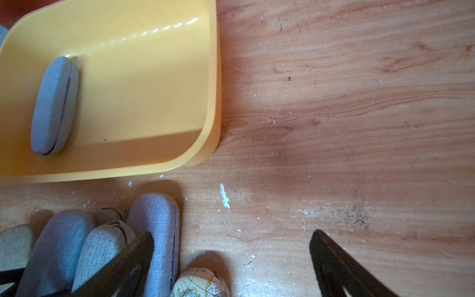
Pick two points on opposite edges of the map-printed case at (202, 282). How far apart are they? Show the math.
Real span ≈ 4.9 cm
Edge pixels: (176, 282), (225, 282)
Apparent span = 225 − 176 = 49 px
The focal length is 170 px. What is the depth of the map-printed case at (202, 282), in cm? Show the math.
Depth = focal length × real span ÷ apparent span = 170 × 4.9 ÷ 49 = 17.0 cm
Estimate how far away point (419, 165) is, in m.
0.16
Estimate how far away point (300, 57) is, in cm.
21.9
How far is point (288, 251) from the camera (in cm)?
17.4
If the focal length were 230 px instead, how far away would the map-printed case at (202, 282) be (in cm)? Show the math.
Depth = focal length × real span ÷ apparent span = 230 × 4.9 ÷ 49 = 23.0 cm
